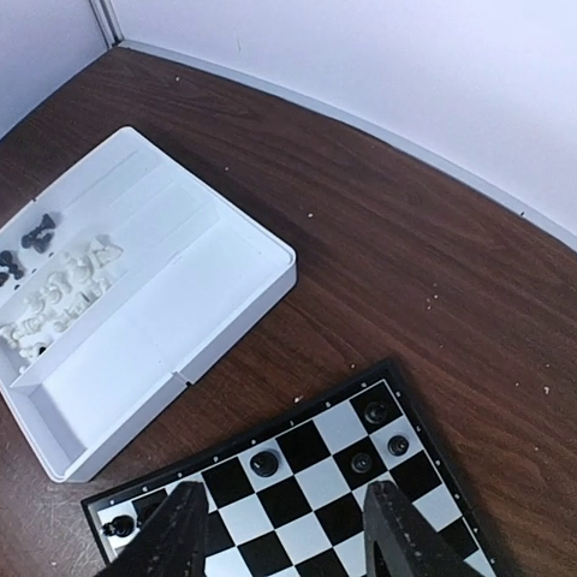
**Report the distance the white divided tray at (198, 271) lies ahead of the fingertips along the gripper's heading.**
0.286 m

**Report the distance the board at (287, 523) lies ahead of the fingertips along the gripper's heading.**
0.110 m

**gripper has to go right for the white divided tray?**
No

